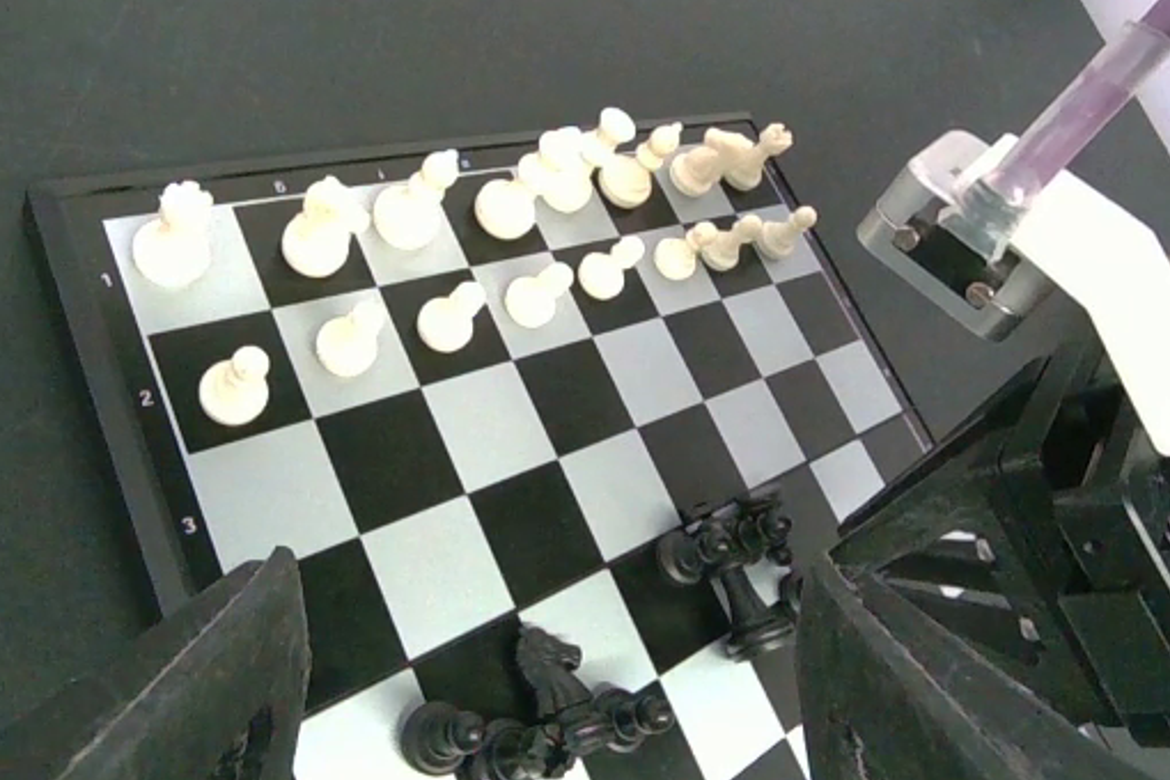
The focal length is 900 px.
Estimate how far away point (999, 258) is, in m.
0.18
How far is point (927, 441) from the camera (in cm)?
34.5
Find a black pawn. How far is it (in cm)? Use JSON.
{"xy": [441, 732], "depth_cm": 19.7}
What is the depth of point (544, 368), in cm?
26.9
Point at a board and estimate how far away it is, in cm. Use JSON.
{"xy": [462, 496], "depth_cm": 23.6}
